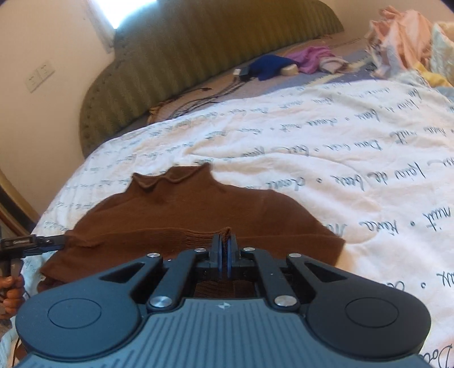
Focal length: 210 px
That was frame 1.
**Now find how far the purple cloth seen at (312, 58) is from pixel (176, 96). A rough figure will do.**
67 cm

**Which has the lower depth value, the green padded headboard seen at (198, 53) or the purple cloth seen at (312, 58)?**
the purple cloth

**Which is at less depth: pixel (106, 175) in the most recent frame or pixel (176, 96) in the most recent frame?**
pixel (106, 175) in the most recent frame

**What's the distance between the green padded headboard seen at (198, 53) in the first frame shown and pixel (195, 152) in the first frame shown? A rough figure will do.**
84 cm

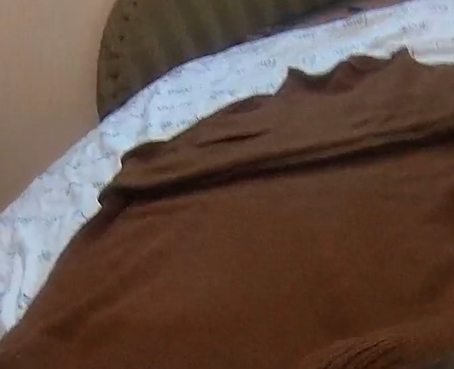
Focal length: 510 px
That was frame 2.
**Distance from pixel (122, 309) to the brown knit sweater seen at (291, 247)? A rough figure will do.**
12 cm

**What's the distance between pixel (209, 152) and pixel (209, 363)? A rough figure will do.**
29 cm

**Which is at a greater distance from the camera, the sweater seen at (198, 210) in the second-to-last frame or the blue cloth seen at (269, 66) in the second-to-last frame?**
the blue cloth

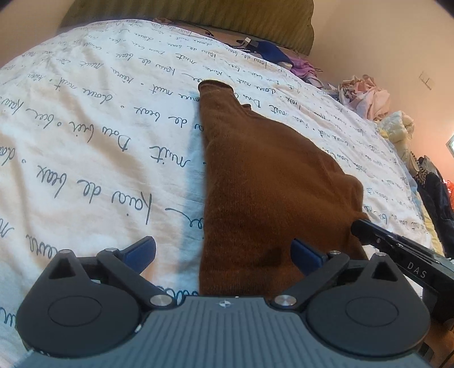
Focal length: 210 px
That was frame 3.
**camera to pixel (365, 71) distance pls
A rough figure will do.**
145 cm

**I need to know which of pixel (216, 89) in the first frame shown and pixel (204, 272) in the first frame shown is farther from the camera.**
pixel (216, 89) in the first frame shown

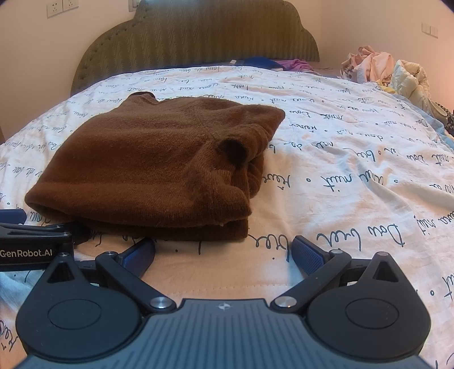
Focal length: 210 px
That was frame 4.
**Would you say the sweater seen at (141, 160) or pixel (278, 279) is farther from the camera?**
the sweater seen at (141, 160)

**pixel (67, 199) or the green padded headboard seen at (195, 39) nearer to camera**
pixel (67, 199)

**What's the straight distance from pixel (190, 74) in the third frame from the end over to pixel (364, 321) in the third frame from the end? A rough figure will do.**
71 cm

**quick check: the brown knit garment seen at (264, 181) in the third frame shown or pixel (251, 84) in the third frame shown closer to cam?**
the brown knit garment seen at (264, 181) in the third frame shown

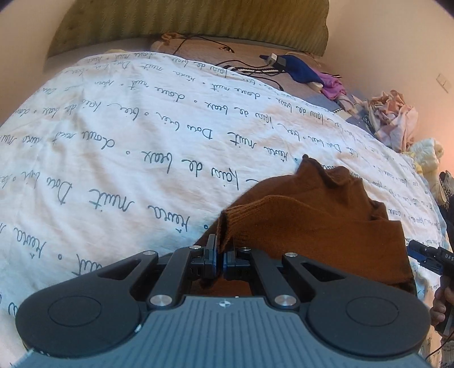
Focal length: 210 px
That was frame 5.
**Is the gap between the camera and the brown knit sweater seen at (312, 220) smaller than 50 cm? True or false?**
true

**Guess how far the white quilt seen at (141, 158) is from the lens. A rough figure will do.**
21 cm

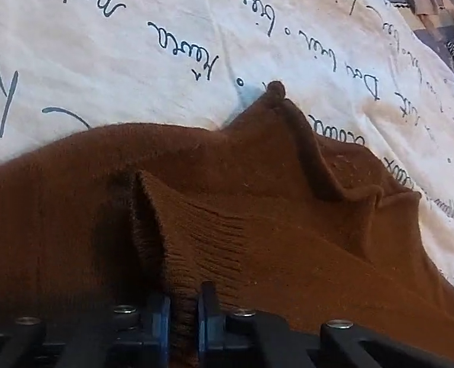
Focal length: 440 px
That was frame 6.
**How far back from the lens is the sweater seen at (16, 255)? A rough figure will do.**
13 cm

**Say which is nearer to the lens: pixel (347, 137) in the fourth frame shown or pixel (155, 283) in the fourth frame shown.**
pixel (155, 283) in the fourth frame shown

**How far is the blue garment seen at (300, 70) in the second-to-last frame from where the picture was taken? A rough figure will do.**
75 cm

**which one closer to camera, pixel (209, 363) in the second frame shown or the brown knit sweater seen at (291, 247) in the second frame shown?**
pixel (209, 363) in the second frame shown

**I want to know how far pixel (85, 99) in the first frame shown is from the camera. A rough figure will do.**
78 cm

